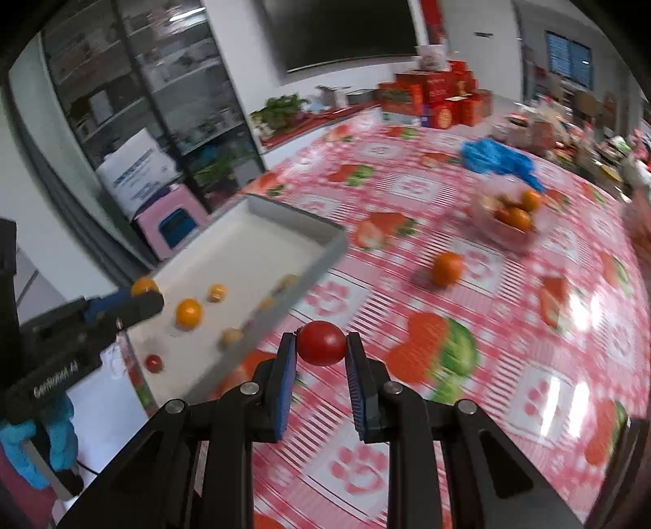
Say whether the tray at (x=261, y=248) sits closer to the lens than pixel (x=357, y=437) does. nope
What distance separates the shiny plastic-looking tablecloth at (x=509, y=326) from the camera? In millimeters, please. 195
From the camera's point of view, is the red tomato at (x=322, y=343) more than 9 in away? nope
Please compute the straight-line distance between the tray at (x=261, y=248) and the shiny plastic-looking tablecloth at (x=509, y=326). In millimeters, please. 326
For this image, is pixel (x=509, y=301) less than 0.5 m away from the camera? yep
